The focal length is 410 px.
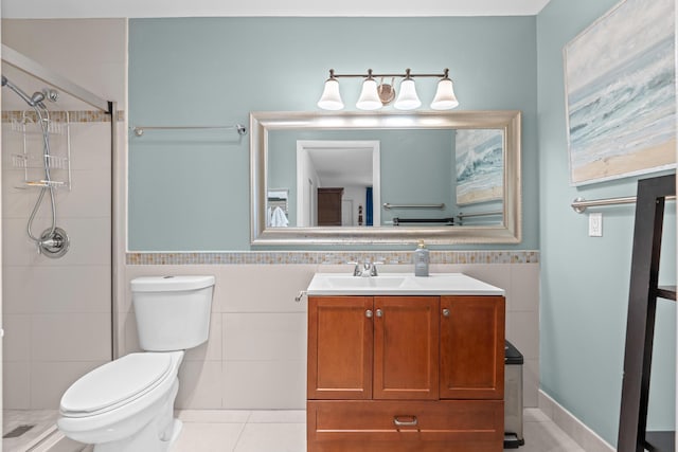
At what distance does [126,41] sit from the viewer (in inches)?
93.9

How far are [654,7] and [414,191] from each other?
128cm

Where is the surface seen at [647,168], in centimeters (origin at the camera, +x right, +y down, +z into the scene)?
(116, -21, 154)

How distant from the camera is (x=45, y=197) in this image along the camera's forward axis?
2158 millimetres

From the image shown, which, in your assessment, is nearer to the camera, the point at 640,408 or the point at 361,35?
the point at 640,408

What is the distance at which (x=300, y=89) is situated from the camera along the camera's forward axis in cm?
239

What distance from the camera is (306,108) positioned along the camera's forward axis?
239 cm

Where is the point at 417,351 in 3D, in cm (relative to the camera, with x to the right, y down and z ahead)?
(35, 56, 181)

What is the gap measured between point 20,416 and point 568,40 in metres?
3.30

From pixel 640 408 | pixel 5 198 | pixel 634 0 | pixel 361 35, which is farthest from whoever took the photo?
pixel 361 35

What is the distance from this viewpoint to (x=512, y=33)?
2391mm

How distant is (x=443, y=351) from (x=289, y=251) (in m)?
1.04

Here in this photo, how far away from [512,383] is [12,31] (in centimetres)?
337

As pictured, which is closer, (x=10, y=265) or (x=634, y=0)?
(x=634, y=0)

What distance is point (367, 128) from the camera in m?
2.38

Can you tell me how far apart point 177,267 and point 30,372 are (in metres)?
0.92

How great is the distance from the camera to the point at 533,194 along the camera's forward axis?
2398 millimetres

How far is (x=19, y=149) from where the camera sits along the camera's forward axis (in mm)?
2004

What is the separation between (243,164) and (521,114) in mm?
1650

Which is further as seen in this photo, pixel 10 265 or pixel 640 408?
pixel 10 265

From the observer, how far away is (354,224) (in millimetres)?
2402

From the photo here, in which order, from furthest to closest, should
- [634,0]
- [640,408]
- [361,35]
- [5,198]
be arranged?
[361,35] > [5,198] > [634,0] > [640,408]

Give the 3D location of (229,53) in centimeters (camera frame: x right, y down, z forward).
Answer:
(-64, -101, 240)
